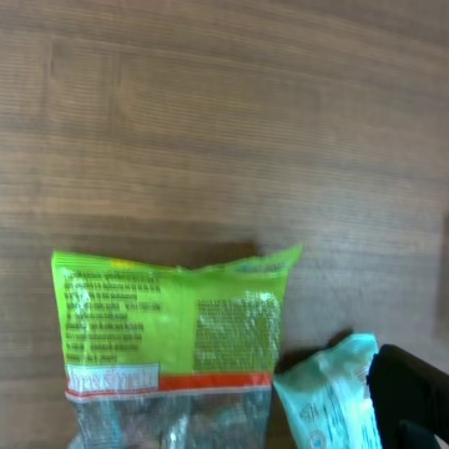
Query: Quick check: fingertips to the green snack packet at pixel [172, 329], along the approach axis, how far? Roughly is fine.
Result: About 9 centimeters.
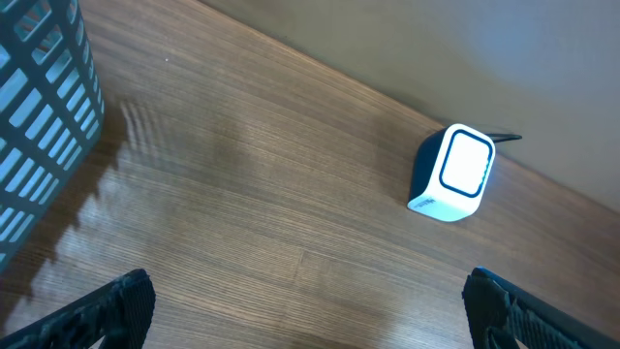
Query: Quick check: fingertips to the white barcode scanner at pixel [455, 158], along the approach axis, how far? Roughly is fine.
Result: About 32 centimeters.
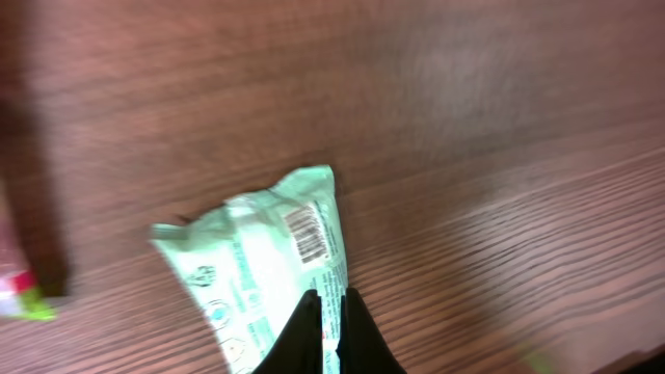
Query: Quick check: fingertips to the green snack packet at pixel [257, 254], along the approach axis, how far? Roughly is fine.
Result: About 5 centimeters.
